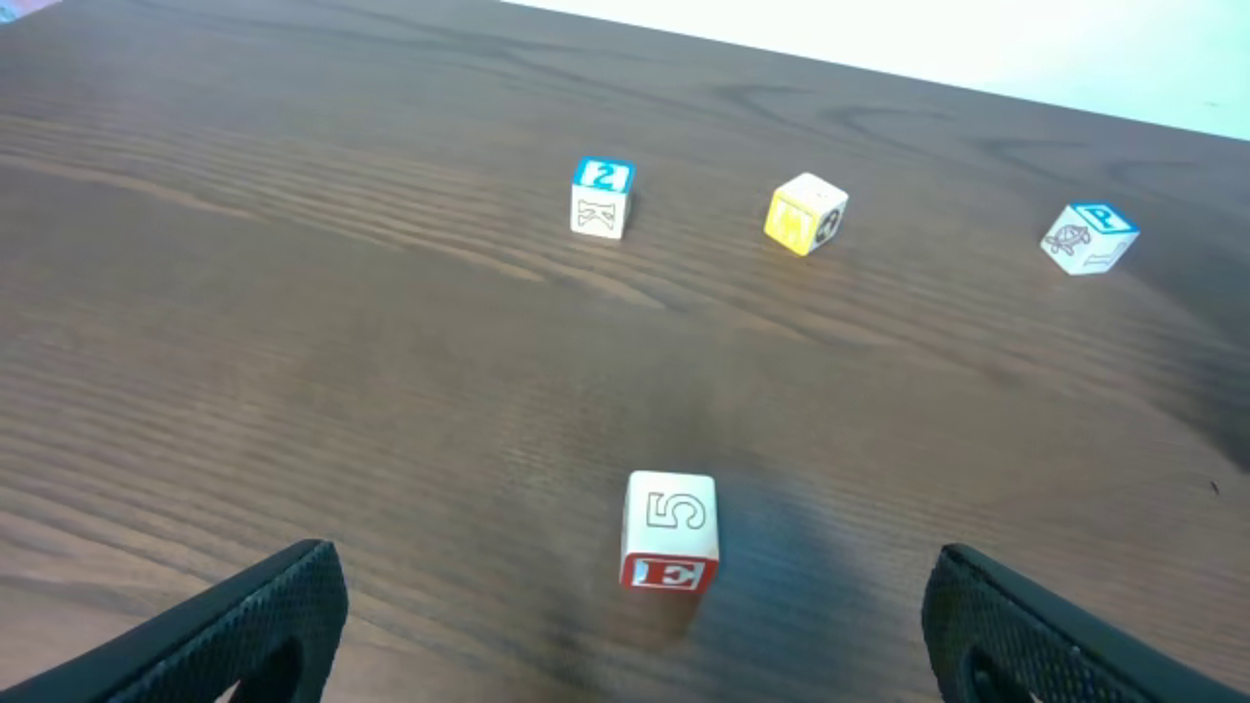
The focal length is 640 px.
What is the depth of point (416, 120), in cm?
41.7
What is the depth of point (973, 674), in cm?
8.3
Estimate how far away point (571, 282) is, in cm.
32.4
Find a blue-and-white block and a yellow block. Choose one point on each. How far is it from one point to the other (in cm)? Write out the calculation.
Blue-and-white block: pixel (1088, 235), depth ≈ 35.3 cm
Yellow block: pixel (805, 211), depth ≈ 34.0 cm
Difference across the image ≈ 16.4 cm
Depth difference = 35.3 - 34.0 = 1.3 cm
Distance = √(difference across the image² + depth difference²) = √(16.4² + 1.3²) = 16.5 cm
